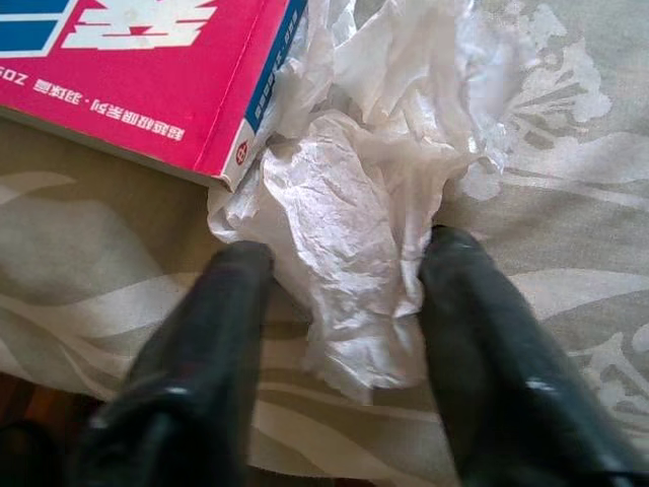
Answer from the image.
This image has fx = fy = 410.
If I'm looking through this camera, how far away is the spot at pixel (66,155)?
Options: 0.112 m | 0.238 m
=> 0.112 m
Work out how far the spot at pixel (67,235) is from the camera's viewpoint.
Options: 0.239 m | 0.525 m | 0.109 m | 0.049 m
=> 0.109 m
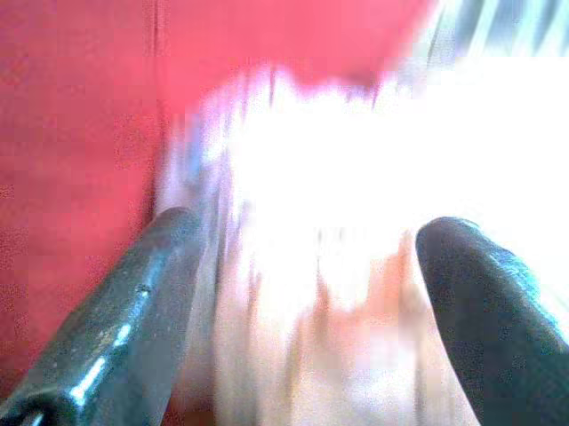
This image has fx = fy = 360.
If I'm looking through this camera, how far away is the spot at pixel (144,336)?
Options: 0.103 m | 0.062 m
=> 0.062 m
Work out how far the spot at pixel (472,401) is from the camera's viewpoint.
Options: 0.044 m | 0.074 m
=> 0.074 m
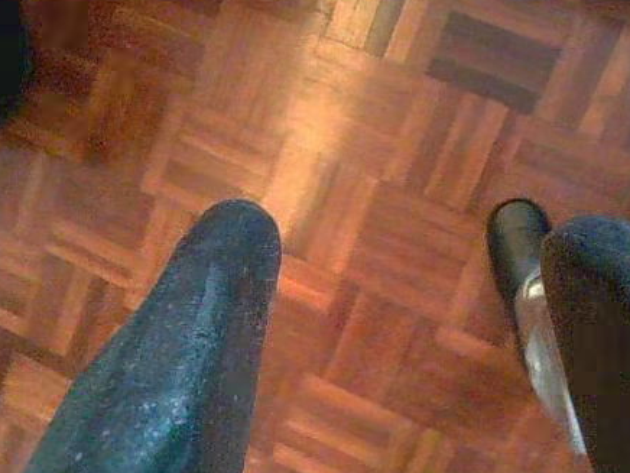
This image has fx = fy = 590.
If I'm looking through this camera, how far away is the spot at pixel (518,161)?
Options: 0.625 m | 0.330 m
=> 0.625 m
Work out how far the spot at pixel (153,224) is from the camera's viewpoint.
Options: 0.482 m | 0.313 m | 0.741 m
=> 0.741 m
